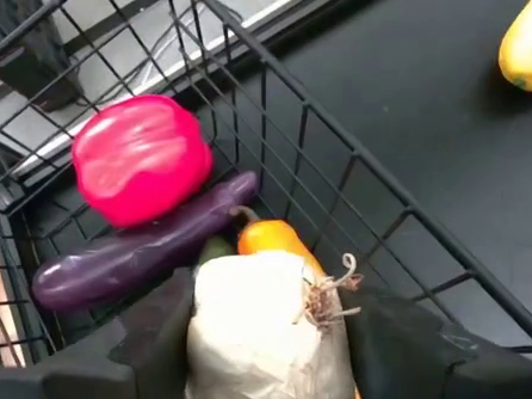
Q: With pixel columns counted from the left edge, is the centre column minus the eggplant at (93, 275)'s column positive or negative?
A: positive
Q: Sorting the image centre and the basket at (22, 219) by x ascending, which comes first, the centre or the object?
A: the object
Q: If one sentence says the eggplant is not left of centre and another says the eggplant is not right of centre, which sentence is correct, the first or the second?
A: the second
